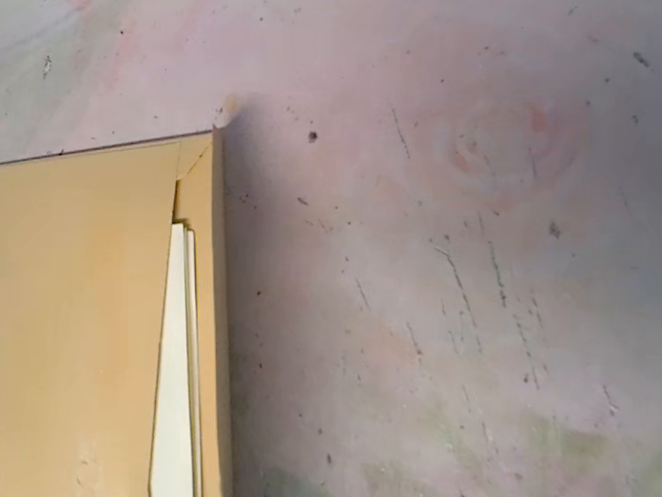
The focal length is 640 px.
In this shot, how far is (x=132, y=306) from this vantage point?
0.735ft

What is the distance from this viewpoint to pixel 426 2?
207 millimetres

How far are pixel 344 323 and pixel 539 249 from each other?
0.193 ft

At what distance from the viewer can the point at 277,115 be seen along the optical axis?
0.712ft

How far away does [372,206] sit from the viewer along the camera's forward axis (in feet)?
0.683

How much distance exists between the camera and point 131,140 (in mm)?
230

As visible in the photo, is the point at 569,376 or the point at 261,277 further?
the point at 261,277

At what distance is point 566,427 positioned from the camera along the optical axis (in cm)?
19.4

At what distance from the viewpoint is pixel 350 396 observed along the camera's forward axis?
0.678 ft

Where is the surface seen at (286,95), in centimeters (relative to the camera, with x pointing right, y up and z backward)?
(-1.6, 4.9, -21.7)

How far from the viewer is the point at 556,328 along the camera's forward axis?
7.68 inches

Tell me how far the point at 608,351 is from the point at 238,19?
148 millimetres

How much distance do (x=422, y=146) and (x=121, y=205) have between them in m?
0.108

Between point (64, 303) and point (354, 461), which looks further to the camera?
point (64, 303)

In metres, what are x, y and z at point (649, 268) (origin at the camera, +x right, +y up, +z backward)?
(0.080, -0.003, -0.191)

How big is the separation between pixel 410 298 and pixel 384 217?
2.4 centimetres

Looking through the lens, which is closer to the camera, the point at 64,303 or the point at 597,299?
the point at 597,299
